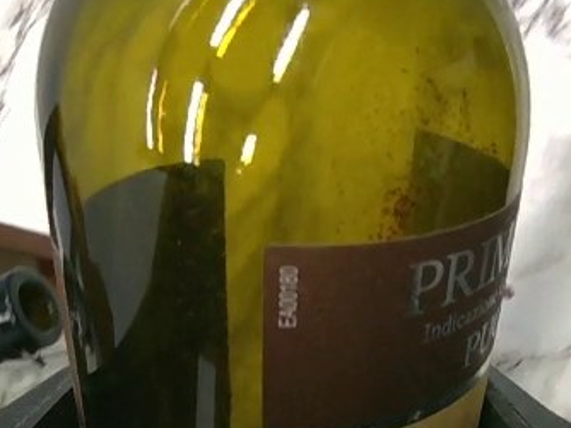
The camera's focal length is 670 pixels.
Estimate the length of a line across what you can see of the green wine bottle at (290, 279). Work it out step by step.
Real size ≈ 6.2 cm
Edge pixels: (64, 279), (503, 279)
Size in the image = 503 - 64 = 439 px
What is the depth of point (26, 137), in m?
0.429
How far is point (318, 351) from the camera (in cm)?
8.2
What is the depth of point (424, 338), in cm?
8.7
